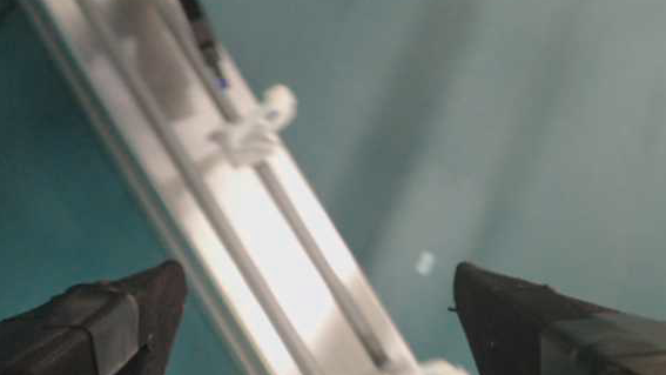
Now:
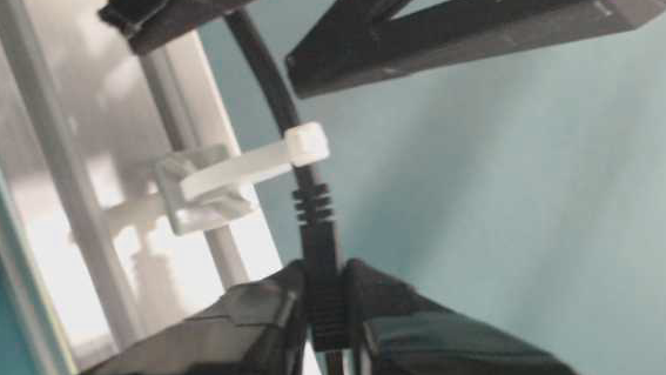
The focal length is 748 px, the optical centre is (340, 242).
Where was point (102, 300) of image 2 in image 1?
[203, 219]
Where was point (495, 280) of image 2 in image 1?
[467, 192]
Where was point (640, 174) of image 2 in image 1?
[579, 101]
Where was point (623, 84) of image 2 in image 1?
[551, 39]
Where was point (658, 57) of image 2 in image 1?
[580, 13]
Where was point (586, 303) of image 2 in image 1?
[546, 199]
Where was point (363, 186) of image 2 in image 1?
[357, 144]
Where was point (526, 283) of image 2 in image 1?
[493, 191]
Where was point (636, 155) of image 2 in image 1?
[572, 88]
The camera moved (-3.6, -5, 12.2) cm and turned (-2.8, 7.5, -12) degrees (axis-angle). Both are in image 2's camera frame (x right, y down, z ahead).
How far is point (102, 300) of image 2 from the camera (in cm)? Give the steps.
Same point in image 1: (203, 219)
Lens distortion: small
With the camera's turn undone = (203, 219) rotated by (2.8, -7.5, 12) degrees = (111, 142)
Disparity in y = 142 - 300 = -158 px
Pixels from centre = 142 - 242 = -100 px
Depth = (focal length × move down - pixels from centre × move ahead) / disparity = (748 × (-5) - (-100) × 12.2) / (-158) = (-3740 - (-1220)) / (-158) = -2520 / (-158) = 15.9 cm
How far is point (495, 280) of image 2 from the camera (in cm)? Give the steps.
Same point in image 1: (467, 192)
Lens distortion: small
With the camera's turn undone = (467, 192) rotated by (2.8, -7.5, 12) degrees = (380, 173)
Disparity in x = 380 - 495 = -115 px
Pixels from centre = 380 - 340 = 40 px
Depth = (focal length × move right - pixels from centre × move ahead) / disparity = (748 × (-3.6) - 40 × 12.2) / (-115) = (-2692.8 - 488) / (-115) = -3180.8 / (-115) = 27.7 cm
